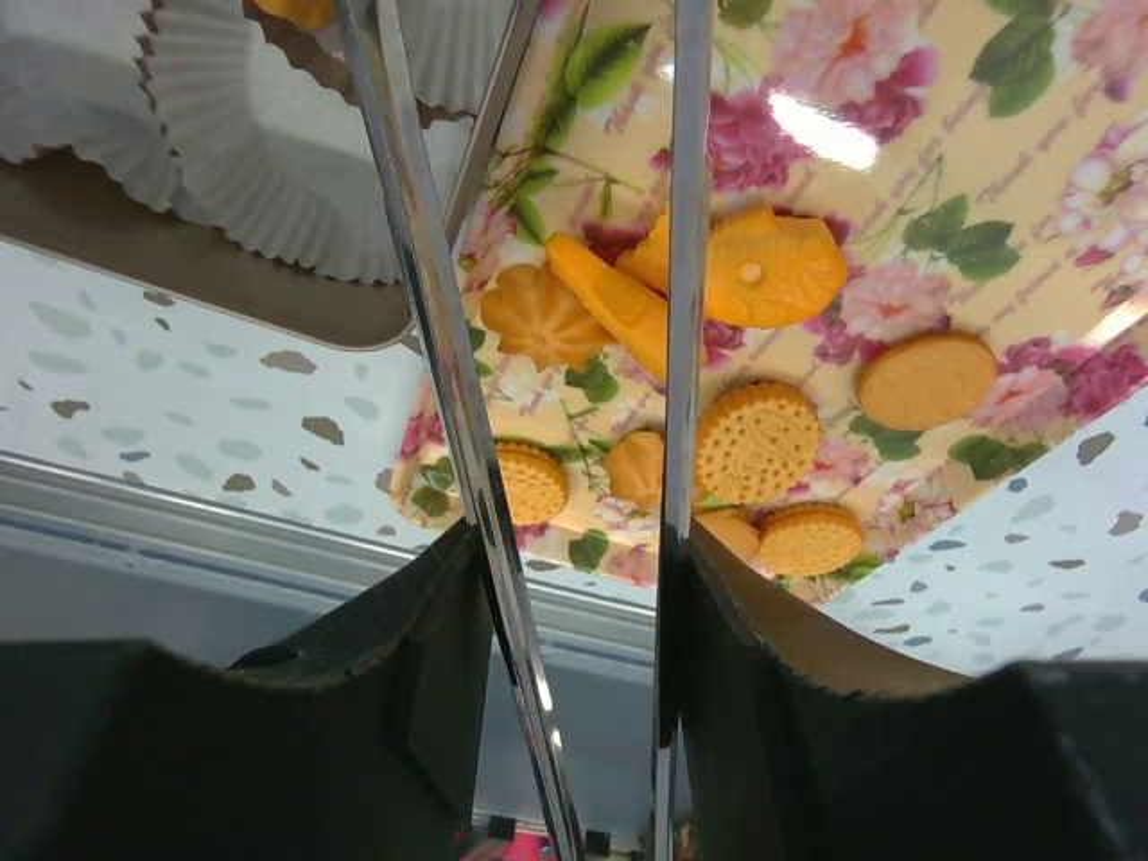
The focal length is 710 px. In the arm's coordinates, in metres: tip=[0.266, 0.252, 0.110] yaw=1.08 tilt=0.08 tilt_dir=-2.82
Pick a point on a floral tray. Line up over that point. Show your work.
Floral tray: pixel (962, 135)
Where the gripper would land: (598, 321)
Gap right in the picture ~ 0.091 m
Gap up in the picture ~ 0.044 m
Picture right, in the arm's axes = (cos(yaw), sin(yaw)) = (cos(1.08), sin(1.08)) = (0.471, 0.882)
Picture up, in the arm's axes = (-sin(yaw), cos(yaw)) = (-0.882, 0.471)
Move = gap right * picture right + gap up * picture up = 0.091 * (0.471, 0.882) + 0.044 * (-0.882, 0.471) = (0.004, 0.101) m
Target = tip + move = (0.266, 0.252) + (0.004, 0.101) = (0.270, 0.353) m
Distance to move = sqrt(0.004**2 + 0.101**2) = 0.101 m
Already lined up (within 0.02 m)? 0.101 >= 0.02, so no
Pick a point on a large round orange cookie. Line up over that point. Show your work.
Large round orange cookie: pixel (926, 381)
Where the gripper would land: (598, 321)
Gap right in the picture ~ 0.108 m
Gap up in the picture ~ -0.036 m
Picture right, in the arm's axes = (cos(yaw), sin(yaw)) = (cos(1.08), sin(1.08)) = (0.471, 0.882)
Picture up, in the arm's axes = (-sin(yaw), cos(yaw)) = (-0.882, 0.471)
Move = gap right * picture right + gap up * picture up = 0.108 * (0.471, 0.882) + (-0.036) * (-0.882, 0.471) = (0.083, 0.078) m
Target = tip + move = (0.266, 0.252) + (0.083, 0.078) = (0.349, 0.330) m
Distance to move = sqrt(0.083**2 + 0.078**2) = 0.114 m
Already lined up (within 0.02 m)? 0.114 >= 0.02, so no
